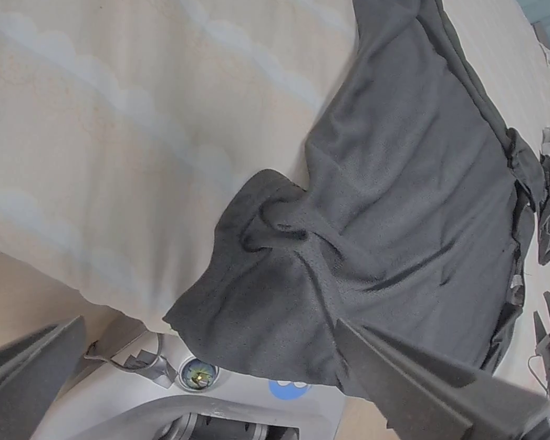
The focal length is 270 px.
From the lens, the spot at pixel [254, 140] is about 150 millimeters away.
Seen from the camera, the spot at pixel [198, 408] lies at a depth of 316 millimeters.
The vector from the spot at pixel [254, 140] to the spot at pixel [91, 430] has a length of 398 millimeters.
